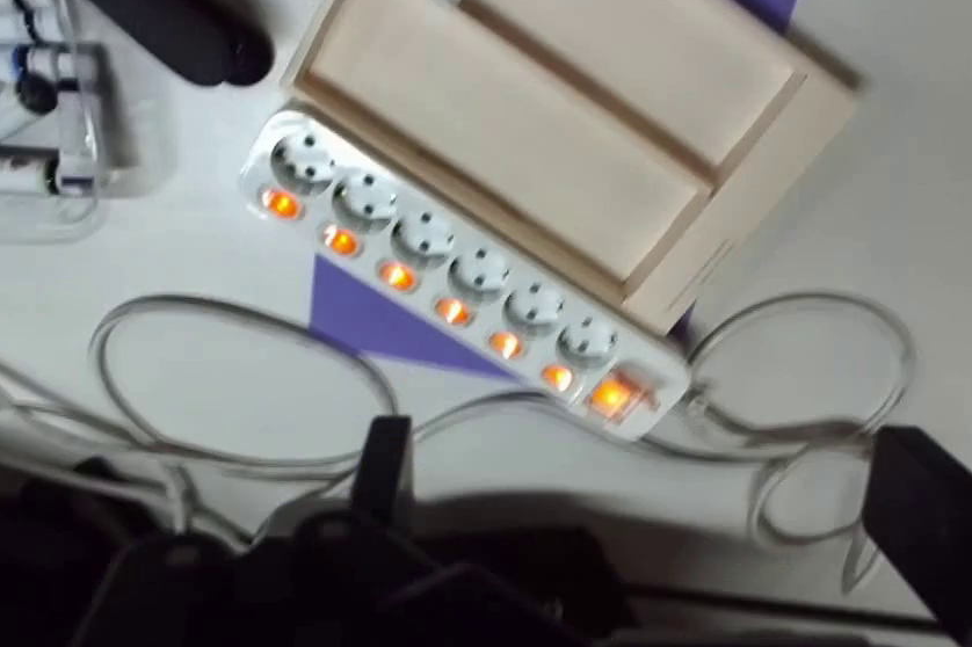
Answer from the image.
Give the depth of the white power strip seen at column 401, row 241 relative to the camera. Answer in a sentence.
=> From where the picture was taken, the white power strip seen at column 401, row 241 is about 0.536 meters away.
